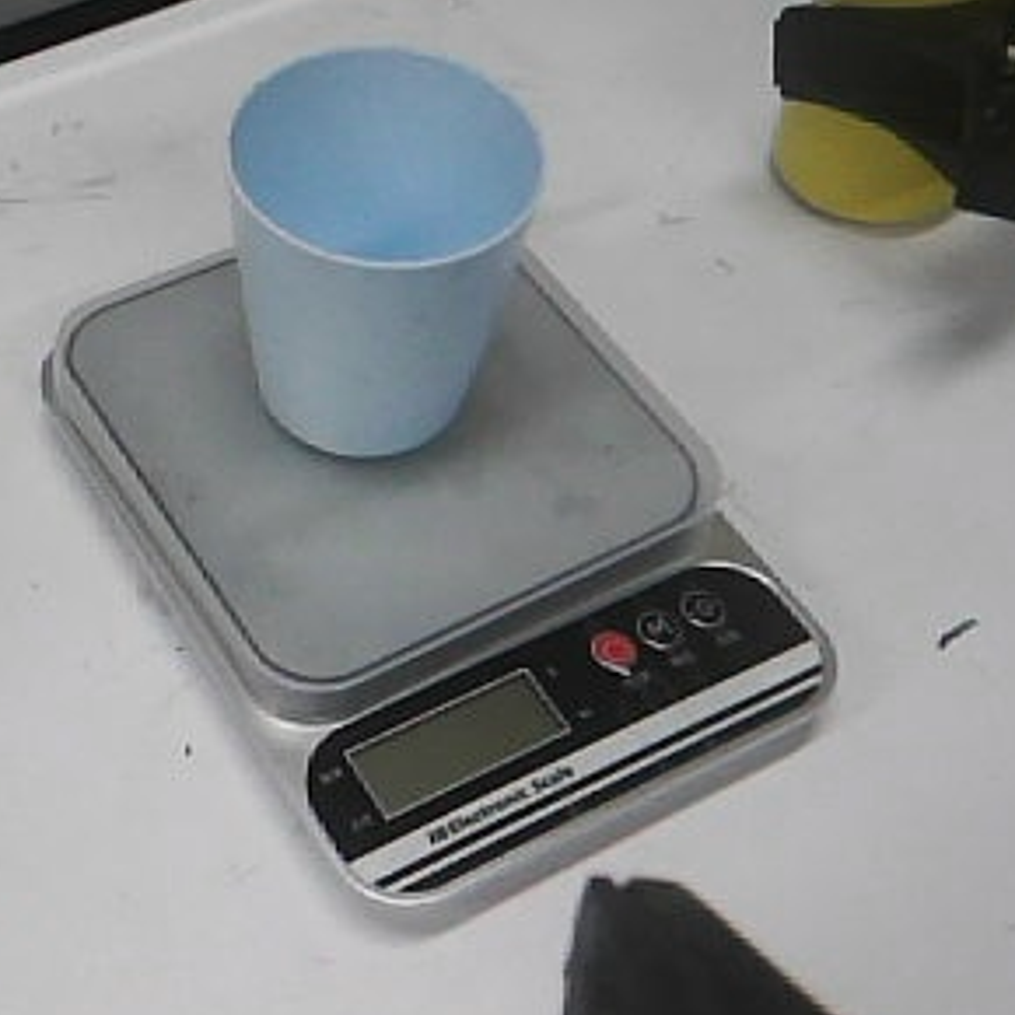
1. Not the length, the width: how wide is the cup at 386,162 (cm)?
6.4 cm
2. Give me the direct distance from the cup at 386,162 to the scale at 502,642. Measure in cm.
12.5 cm
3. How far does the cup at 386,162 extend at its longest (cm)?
9.9 cm
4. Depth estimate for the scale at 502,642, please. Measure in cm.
43.8 cm
